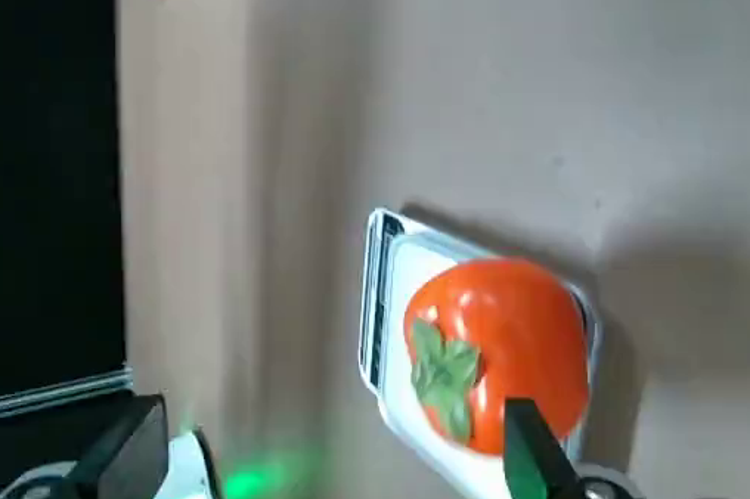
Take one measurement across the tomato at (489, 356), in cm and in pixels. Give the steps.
Real span ~ 7.5 cm
Edge pixels: (411, 370), (583, 341)
Span in pixels = sqrt((583 - 411)**2 + (370 - 341)**2) = 174 px
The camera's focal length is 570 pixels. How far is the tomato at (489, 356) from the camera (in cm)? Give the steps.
Depth = focal length * real span / span in pixels = 570 * 7.5 / 174 = 24.6 cm
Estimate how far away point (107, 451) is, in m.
0.111
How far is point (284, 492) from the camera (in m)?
0.664
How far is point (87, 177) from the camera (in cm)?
130.3
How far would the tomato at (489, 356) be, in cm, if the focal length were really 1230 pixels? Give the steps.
Depth = focal length * real span / span in pixels = 1230 * 7.5 / 174 = 53.0 cm
